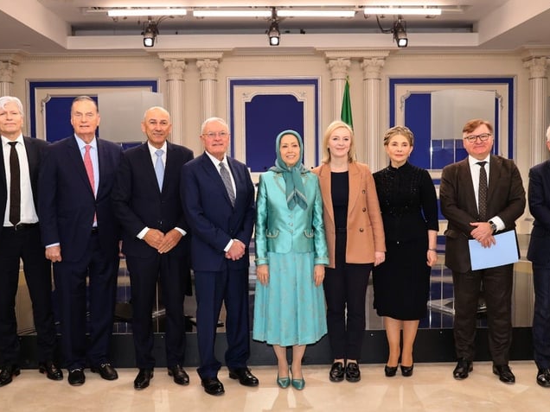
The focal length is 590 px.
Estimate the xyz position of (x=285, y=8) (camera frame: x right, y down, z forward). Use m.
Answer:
(0.13, -2.44, 7.26)

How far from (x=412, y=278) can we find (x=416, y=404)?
2.35 feet

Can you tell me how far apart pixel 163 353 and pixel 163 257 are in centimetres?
82

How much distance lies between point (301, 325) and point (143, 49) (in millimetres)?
5859

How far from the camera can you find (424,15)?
7.62m

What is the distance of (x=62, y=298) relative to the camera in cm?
348

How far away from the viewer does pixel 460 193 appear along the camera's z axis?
3.64 meters

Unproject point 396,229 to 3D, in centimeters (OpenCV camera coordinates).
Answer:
(72, 14, 355)

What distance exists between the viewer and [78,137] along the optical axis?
3494 millimetres

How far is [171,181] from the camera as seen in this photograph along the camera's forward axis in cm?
348

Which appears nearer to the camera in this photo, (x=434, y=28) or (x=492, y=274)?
(x=492, y=274)

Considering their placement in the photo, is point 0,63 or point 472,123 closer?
point 472,123

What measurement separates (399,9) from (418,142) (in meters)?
2.22

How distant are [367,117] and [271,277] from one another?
5.55 metres

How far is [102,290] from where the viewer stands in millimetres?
3517

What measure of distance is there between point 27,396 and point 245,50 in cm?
596

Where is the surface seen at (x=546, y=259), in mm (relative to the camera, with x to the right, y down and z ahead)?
(1630, 322, 3618)

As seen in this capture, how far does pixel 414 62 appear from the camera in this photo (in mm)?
8640

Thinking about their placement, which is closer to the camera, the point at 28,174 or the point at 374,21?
the point at 28,174

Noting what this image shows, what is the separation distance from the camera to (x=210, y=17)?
777cm

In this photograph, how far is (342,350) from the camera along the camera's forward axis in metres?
3.62
